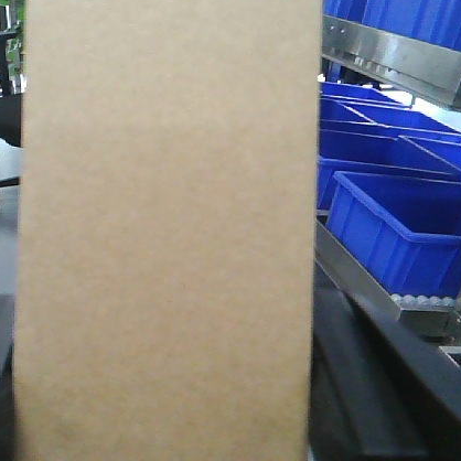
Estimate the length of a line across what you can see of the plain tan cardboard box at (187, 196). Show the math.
True size ≈ 4.5 cm
Edges: (20, 191), (313, 201)
Apparent size = √((313 - 20)² + (201 - 191)²) = 293 px
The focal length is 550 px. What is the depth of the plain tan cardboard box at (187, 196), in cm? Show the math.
Distance = focal length · true size / apparent size = 550 · 4.5 / 293 = 8.4 cm
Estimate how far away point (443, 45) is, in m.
1.103
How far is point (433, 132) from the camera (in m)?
2.099
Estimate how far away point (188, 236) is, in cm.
8.3
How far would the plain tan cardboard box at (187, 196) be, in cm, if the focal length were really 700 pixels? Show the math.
Distance = focal length · true size / apparent size = 700 · 4.5 / 293 = 10.8 cm
